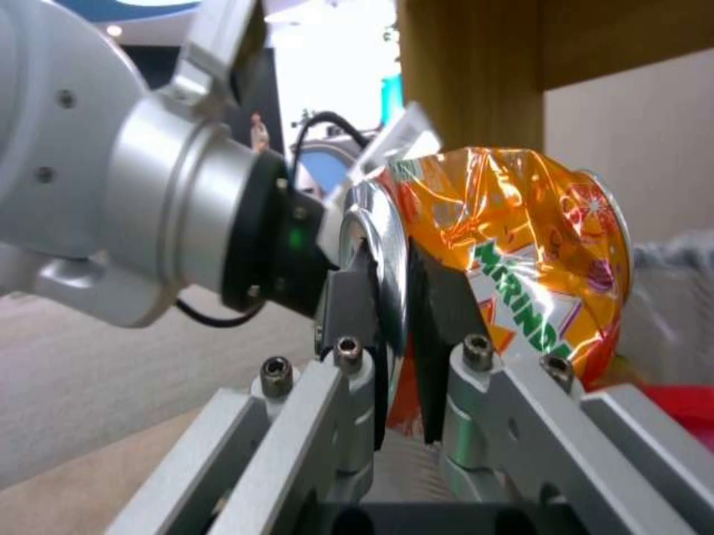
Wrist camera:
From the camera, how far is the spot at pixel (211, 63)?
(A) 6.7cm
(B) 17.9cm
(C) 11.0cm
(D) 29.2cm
(B)
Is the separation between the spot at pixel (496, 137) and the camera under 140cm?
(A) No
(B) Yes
(B)
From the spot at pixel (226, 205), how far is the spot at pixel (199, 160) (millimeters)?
22mm
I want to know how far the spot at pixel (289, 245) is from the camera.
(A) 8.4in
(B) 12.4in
(A)
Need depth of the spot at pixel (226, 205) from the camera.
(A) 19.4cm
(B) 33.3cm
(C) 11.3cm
(A)
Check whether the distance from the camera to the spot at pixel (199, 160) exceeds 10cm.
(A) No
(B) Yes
(B)
